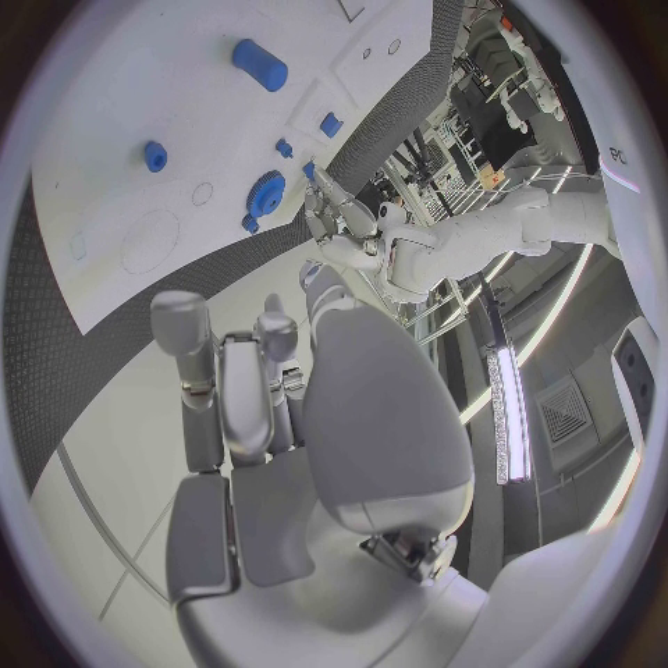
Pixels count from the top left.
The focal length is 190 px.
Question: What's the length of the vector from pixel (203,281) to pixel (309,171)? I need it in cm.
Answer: Approx. 22.1 cm.

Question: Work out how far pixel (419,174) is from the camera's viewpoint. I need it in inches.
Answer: Approx. 27.0 in.

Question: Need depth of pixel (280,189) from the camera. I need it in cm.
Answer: Approx. 22.9 cm.

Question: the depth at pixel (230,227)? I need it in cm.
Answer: Approx. 22.3 cm.

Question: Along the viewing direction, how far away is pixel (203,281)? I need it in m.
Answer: Approx. 0.266 m.

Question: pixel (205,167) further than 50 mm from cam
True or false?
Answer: True.

